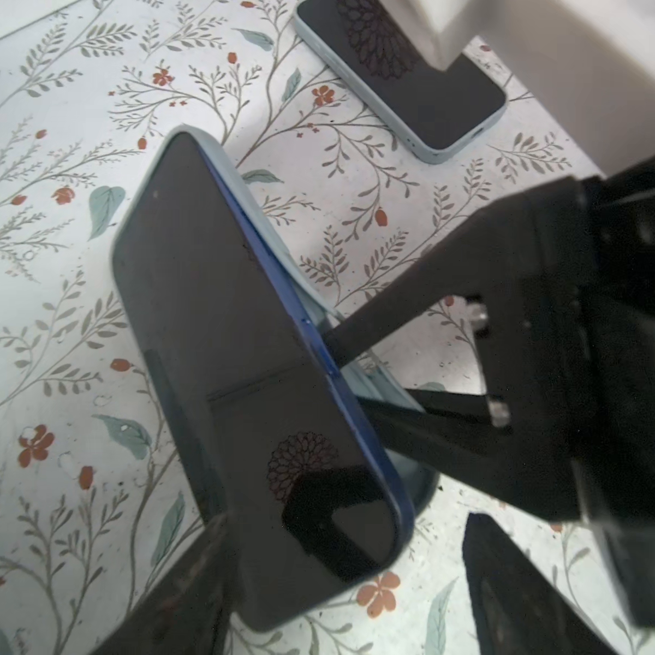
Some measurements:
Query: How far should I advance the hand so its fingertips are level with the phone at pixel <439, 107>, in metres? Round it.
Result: ~0.20 m
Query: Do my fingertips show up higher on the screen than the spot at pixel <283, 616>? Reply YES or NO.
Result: YES
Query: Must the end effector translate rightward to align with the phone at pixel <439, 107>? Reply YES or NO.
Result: YES
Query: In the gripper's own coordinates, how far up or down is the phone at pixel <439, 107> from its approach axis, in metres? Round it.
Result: 0.10 m up
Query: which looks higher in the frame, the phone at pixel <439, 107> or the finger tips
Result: the phone at pixel <439, 107>
